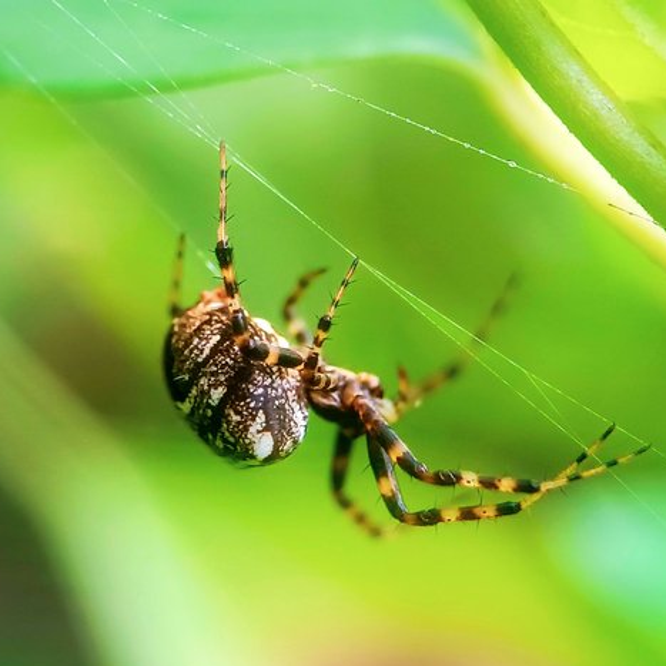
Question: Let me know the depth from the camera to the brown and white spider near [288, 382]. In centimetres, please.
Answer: About 6.8 centimetres.

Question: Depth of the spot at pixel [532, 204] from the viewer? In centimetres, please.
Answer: About 7.7 centimetres.

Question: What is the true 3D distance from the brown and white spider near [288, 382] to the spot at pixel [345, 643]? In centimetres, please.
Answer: About 2.0 centimetres.

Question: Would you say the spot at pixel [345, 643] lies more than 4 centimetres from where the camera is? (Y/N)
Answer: Y.

